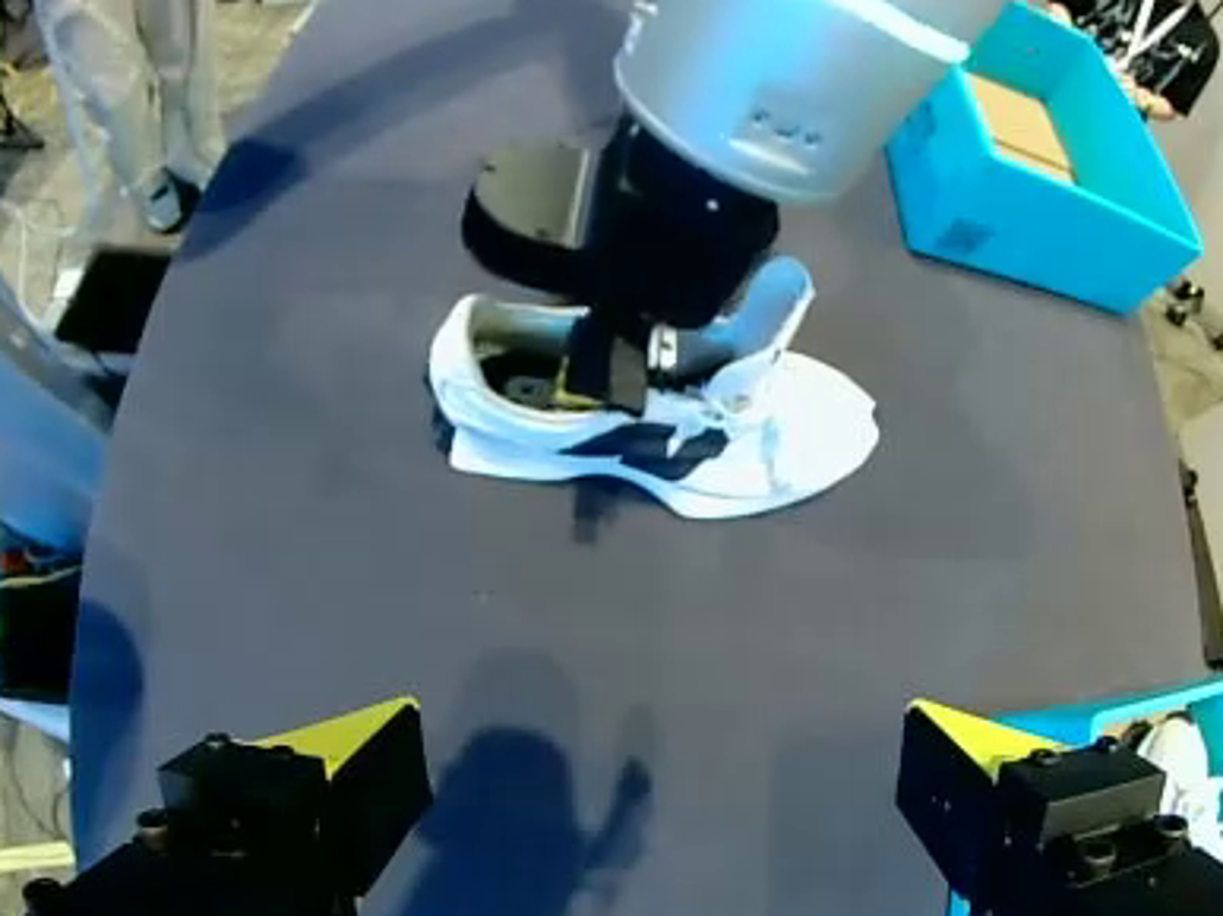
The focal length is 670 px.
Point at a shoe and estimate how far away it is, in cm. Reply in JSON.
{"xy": [753, 427], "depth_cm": 39.8}
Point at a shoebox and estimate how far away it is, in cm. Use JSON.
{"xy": [1098, 229], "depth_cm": 48.7}
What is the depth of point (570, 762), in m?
0.38
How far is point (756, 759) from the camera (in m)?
0.40
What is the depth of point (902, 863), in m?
0.39
